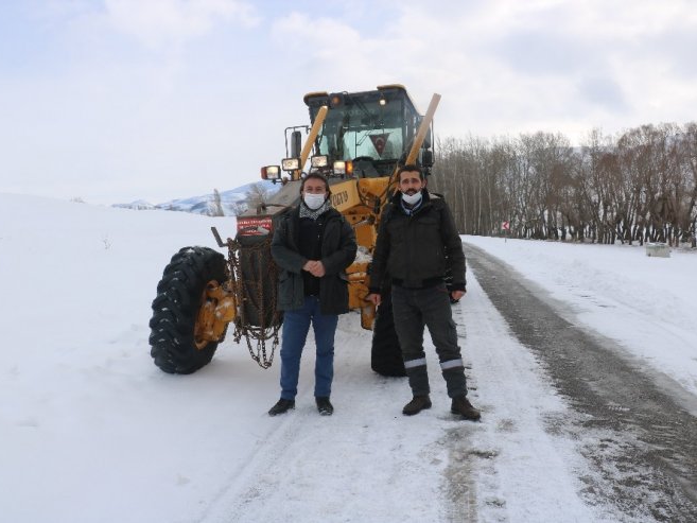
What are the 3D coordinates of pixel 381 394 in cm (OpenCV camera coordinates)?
(26, 106, 422)

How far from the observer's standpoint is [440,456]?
3075 millimetres

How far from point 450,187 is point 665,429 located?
5569 cm

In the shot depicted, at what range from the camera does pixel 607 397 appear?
4029 mm

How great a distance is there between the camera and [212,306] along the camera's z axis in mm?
4582

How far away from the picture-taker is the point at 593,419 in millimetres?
3578

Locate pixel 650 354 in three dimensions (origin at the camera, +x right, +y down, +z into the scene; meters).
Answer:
(3.02, 0.93, 5.21)

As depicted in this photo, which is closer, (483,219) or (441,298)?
(441,298)

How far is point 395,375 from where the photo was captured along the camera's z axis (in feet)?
15.2

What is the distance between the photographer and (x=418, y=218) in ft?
12.5

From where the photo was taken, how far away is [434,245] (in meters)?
3.79

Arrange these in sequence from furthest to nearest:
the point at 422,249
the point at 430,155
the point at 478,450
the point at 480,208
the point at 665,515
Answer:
the point at 480,208, the point at 430,155, the point at 422,249, the point at 478,450, the point at 665,515

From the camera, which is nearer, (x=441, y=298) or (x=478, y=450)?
(x=478, y=450)

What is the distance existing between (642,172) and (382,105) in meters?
35.0

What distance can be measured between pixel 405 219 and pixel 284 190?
207 cm

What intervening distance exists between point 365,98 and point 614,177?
3748 centimetres

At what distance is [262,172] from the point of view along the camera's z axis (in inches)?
243

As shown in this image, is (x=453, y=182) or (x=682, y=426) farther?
(x=453, y=182)

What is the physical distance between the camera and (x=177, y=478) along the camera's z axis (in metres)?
2.88

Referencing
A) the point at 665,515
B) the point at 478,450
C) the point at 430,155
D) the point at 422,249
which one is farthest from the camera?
the point at 430,155

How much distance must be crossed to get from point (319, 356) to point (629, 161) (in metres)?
39.5

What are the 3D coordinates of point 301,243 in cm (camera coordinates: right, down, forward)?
(-34, -13, 388)

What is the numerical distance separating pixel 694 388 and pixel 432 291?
2329 millimetres
